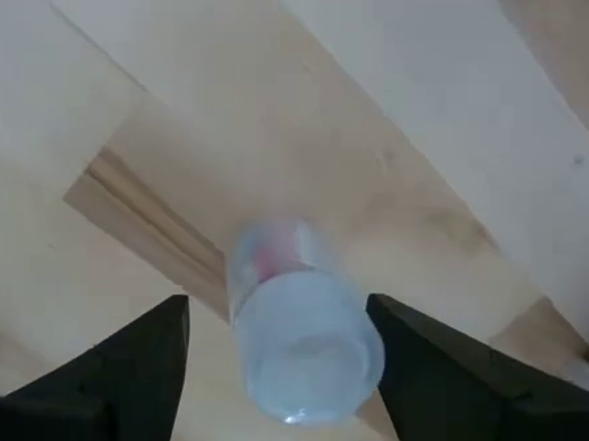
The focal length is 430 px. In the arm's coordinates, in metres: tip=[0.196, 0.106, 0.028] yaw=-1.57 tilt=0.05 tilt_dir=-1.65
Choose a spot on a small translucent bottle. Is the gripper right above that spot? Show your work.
Small translucent bottle: at (301, 336)
Where the gripper would land: (279, 311)
Gap right in the image ≈ 0.000 m
Gap up in the image ≈ 0.011 m, ignoring height (the point only appears below the landing spot because of the viewpoint)
Image right, in the arm's axes = (cos(yaw), sin(yaw)) = (cos(-1.57), sin(-1.57)) = (0.001, -1.000)
Image up, in the arm's axes = (-sin(yaw), cos(yaw)) = (1.000, 0.001)
Move = gap right × image right + gap up × image up = 0.000 × (0.001, -1.000) + 0.011 × (1.000, 0.001) = (0.011, 0.000) m
Goal = tip + move = (0.196, 0.106) + (0.011, 0.000) = (0.207, 0.106) m
Length of the move = √(0.011² + 0.000²) = 0.011 m
Lined up (within 0.02 m)? 0.011 < 0.02, so yes
